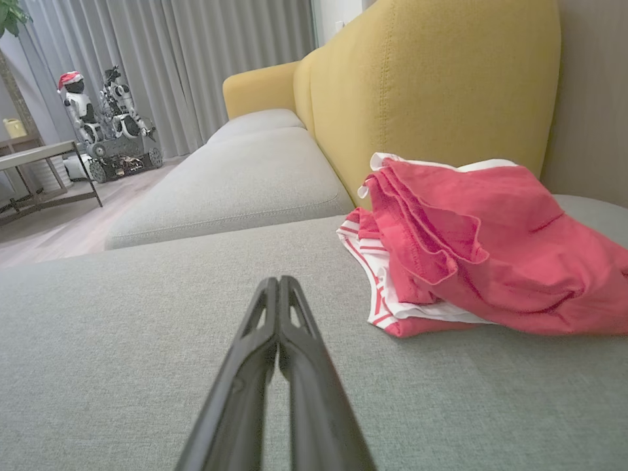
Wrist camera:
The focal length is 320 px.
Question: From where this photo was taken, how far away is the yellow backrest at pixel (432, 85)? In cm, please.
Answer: 53.5 centimetres

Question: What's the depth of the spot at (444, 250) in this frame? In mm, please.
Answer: 201 millimetres

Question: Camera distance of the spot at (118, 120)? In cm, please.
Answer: 305.6 centimetres

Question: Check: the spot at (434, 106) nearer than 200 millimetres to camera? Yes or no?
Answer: No

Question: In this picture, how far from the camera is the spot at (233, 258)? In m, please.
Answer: 0.375 metres

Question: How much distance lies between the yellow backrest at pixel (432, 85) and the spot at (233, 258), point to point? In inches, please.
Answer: 16.1 inches

